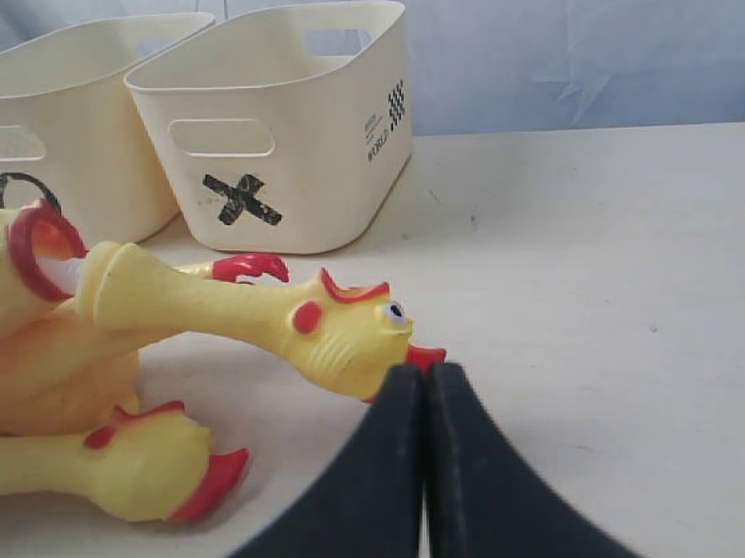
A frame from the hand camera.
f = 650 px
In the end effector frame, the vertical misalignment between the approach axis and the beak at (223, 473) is 15.6 centimetres down.
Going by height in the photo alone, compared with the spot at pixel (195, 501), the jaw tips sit higher.
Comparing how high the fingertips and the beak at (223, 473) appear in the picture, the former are higher.
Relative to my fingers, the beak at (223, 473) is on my left.
